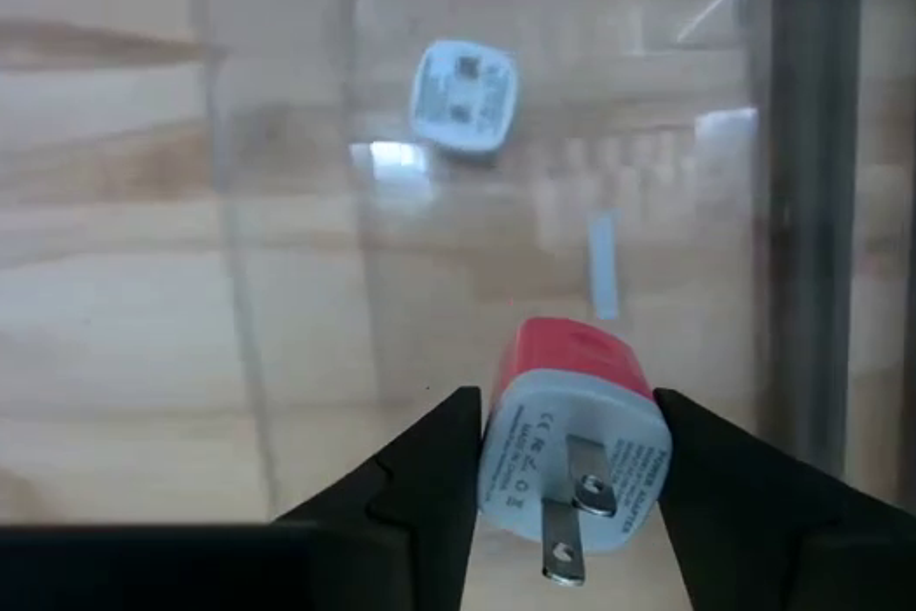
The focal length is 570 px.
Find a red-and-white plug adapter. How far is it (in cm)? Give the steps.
Pixel: (576, 449)
Edges: (486, 435), (665, 471)
Apparent size = √((665 - 486)² + (471 - 435)²) = 183 px
True size ≈ 2.9 cm
Distance from the camera = focal length × true size / apparent size = 570 × 2.9 / 183 = 9.0 cm
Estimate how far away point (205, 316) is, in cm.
20.8
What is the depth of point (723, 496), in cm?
7.5
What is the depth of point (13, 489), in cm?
21.6
